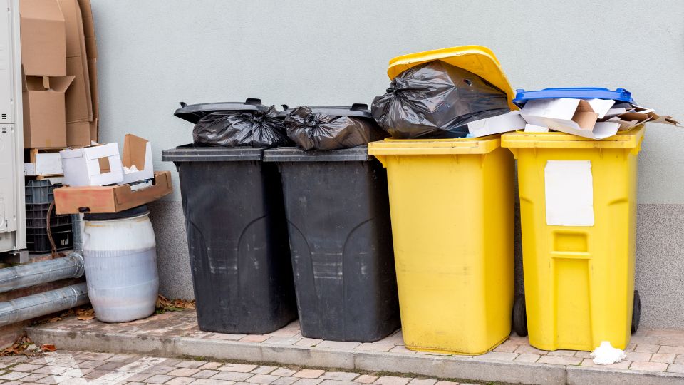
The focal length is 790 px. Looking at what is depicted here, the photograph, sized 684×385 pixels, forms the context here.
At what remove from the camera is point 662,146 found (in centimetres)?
498

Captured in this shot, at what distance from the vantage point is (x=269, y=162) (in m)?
5.20

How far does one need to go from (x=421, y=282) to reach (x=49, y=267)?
2.93 metres

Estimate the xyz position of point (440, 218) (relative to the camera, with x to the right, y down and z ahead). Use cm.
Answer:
(57, 15, 456)

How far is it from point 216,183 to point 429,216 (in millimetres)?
1481

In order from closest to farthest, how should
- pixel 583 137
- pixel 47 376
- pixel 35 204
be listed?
pixel 583 137 < pixel 47 376 < pixel 35 204

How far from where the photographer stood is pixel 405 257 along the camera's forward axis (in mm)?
4719

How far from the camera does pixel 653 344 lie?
473 cm

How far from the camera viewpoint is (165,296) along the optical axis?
6543mm

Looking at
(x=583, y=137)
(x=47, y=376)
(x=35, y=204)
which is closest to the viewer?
(x=583, y=137)

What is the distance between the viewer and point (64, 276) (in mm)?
6031

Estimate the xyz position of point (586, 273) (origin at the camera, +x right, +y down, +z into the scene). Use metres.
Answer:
(1.37, 0.45, 4.45)

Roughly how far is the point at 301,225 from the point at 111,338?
1680 mm

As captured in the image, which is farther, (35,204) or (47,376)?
(35,204)

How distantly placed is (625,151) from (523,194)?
24.1 inches

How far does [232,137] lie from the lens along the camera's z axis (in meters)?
5.21

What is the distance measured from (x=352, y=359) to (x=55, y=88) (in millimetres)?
3313

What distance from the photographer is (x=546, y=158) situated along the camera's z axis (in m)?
4.41

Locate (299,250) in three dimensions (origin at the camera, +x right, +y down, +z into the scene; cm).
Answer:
(-27, 37, 505)

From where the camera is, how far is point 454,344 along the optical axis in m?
4.64

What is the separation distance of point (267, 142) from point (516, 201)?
5.64ft

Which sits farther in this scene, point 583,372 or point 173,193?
point 173,193

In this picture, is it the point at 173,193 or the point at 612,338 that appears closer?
the point at 612,338
